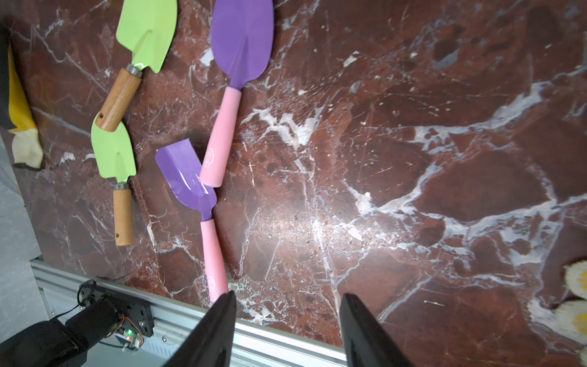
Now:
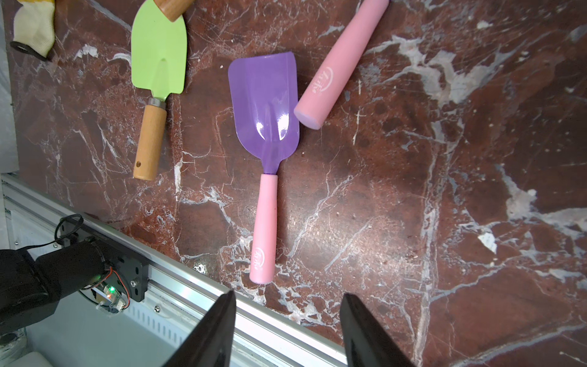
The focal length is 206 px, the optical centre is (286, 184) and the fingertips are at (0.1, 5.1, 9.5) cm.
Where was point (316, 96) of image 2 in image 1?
[207, 169]
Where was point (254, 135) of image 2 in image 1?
[190, 194]
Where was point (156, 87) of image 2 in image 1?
[118, 174]
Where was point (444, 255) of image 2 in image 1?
[333, 250]
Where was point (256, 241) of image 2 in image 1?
[207, 271]
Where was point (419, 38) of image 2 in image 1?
[269, 107]
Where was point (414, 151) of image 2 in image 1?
[291, 182]
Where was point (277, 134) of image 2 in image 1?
[204, 190]
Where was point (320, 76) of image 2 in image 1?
[206, 155]
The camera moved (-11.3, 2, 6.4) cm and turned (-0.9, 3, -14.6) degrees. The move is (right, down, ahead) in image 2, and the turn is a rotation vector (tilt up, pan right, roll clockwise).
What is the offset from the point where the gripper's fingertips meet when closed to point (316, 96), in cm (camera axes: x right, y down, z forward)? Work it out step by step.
Same point in image 1: (207, 169)
Lens distortion: small
With the camera's turn undone = (207, 169) rotated by (0.9, -3, 14.6) degrees = (201, 144)
Shift in x = 201 − 316 = -115 px
Pixels from centre = 201 − 286 = -85 px
Depth = (focal length × move right − pixels from centre × move ahead) / shift = (206 × (-11.3) − (-85) × 6.4) / (-115) = (-2327.8 − (-544)) / (-115) = -1783.8 / (-115) = 15.5 cm
Right of the camera ≈ 2.2 cm
Down from the camera ≈ -6.2 cm
From the fingertips = (right, down, depth) − fingertips = (2.2, -6.2, 15.5) − (0.1, 5.1, 9.5) = (2.1, -11.3, 6.0) cm
Between the fingers? no
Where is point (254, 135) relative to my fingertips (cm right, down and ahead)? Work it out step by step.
Same point in image 1: (190, 194)
Lens distortion: small
With the camera's turn undone = (190, 194) rotated by (0.9, -3, 14.6) degrees = (178, 164)
Shift in x = 178 − 254 = -76 px
Pixels from centre = 178 − 286 = -108 px
Depth = (focal length × move right − pixels from centre × move ahead) / shift = (206 × (-11.3) − (-108) × 6.4) / (-76) = (-2327.8 − (-691.2)) / (-76) = -1636.6 / (-76) = 21.5 cm
Right of the camera ≈ -3.4 cm
Down from the camera ≈ -4.8 cm
From the fingertips = (right, down, depth) − fingertips = (-3.4, -4.8, 21.5) − (0.1, 5.1, 9.5) = (-3.5, -9.9, 12.0) cm
Between the fingers? no
